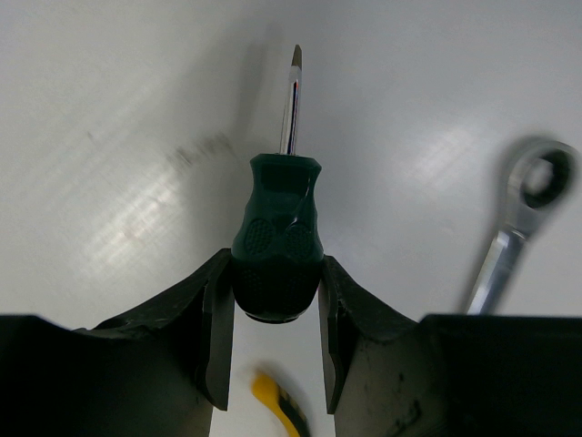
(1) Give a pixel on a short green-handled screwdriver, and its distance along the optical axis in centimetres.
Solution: [277, 233], 12.0 cm
